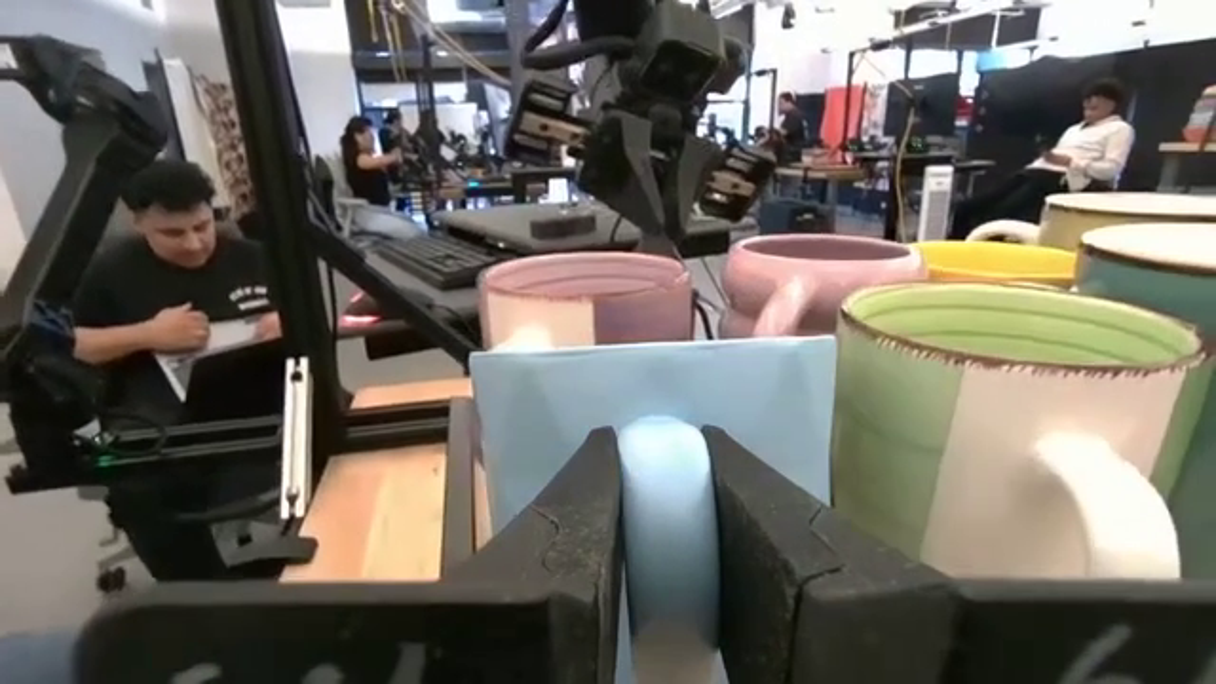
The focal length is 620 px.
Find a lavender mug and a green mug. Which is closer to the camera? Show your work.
Lavender mug: at (791, 274), depth ≈ 24.5 cm
Green mug: at (1015, 418), depth ≈ 14.3 cm
Comparison: 14.3 < 24.5
Answer: green mug
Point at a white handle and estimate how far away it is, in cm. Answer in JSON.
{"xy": [1121, 506], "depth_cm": 11.9}
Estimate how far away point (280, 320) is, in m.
0.577
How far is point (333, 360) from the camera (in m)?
0.605
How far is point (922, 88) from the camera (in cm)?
445.4
